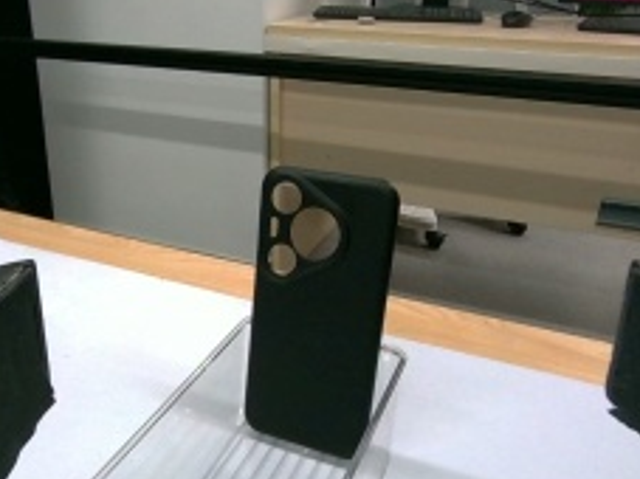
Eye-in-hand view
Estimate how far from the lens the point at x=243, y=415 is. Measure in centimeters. Approx. 39.2 centimeters.
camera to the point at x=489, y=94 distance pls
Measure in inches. Approx. 42.9 inches.
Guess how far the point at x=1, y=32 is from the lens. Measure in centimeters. Approx. 149.7 centimeters.
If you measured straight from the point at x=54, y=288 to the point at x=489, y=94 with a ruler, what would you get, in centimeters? Approx. 82.1 centimeters.
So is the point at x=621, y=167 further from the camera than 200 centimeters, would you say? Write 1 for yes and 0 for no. 0
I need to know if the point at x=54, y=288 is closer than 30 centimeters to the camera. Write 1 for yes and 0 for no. 0
